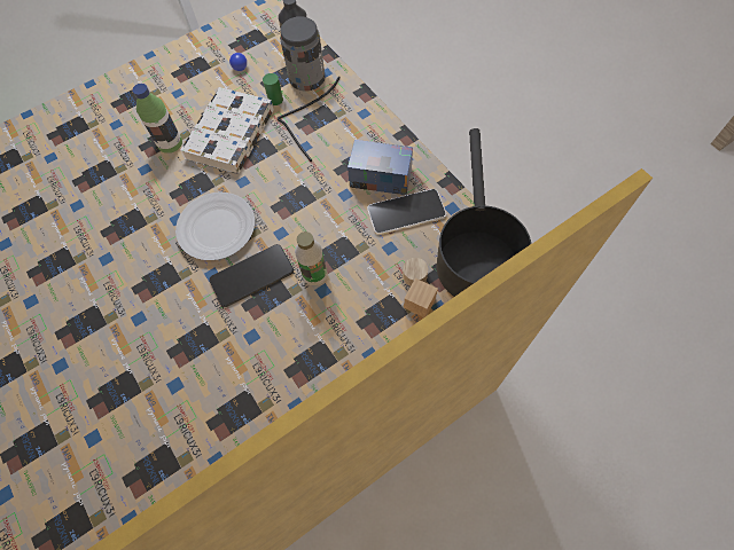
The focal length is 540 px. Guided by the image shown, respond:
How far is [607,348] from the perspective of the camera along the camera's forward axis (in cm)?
182.6

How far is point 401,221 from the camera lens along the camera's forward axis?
112.5cm

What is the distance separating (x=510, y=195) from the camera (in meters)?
2.109

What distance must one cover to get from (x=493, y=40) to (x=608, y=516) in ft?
6.577

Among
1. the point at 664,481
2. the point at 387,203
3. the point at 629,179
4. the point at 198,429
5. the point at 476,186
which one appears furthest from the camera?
the point at 664,481

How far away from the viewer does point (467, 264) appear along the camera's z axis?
108.1 centimetres

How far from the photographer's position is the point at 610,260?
197.0 centimetres

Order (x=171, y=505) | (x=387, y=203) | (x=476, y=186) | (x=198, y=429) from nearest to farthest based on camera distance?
1. (x=171, y=505)
2. (x=198, y=429)
3. (x=476, y=186)
4. (x=387, y=203)

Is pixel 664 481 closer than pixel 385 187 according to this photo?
No

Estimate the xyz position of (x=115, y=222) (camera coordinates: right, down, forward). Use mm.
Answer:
(-542, -112, 1160)

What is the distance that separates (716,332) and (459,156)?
1.122 meters

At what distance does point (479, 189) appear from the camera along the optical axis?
1.042 metres

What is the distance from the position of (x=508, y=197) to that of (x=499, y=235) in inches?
42.22

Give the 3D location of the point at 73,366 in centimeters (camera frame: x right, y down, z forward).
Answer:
(-55.6, 17.3, 102.2)

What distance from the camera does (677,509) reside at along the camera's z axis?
5.264ft

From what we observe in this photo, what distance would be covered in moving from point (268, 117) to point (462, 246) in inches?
21.89

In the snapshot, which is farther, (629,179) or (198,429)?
(198,429)

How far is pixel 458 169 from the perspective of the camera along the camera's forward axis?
7.129 ft

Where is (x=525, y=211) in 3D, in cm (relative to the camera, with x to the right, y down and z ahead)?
(61.2, -24.5, 207.4)

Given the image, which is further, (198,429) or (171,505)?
(198,429)

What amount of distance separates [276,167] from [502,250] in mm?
527

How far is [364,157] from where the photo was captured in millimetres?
1122

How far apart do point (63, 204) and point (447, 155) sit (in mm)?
1466
